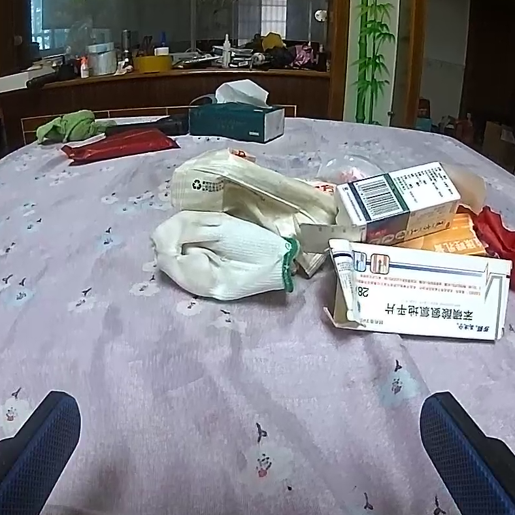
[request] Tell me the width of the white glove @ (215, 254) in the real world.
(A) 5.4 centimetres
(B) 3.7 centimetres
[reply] A
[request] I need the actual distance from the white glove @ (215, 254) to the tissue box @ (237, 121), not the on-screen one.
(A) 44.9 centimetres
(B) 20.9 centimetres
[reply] A
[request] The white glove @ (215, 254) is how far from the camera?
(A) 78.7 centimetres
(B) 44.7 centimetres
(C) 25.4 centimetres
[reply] C
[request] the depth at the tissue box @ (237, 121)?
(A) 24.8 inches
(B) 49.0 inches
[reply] A
